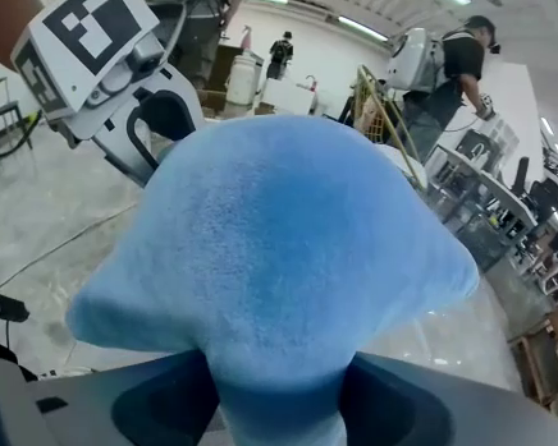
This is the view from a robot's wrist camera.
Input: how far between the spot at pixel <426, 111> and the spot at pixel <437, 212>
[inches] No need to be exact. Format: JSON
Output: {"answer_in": 72}
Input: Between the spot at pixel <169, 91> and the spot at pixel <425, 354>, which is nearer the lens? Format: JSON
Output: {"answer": "spot at pixel <169, 91>"}
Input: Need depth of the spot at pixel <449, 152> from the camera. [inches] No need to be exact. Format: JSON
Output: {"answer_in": 82}
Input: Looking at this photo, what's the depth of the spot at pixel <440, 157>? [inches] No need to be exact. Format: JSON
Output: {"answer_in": 100}
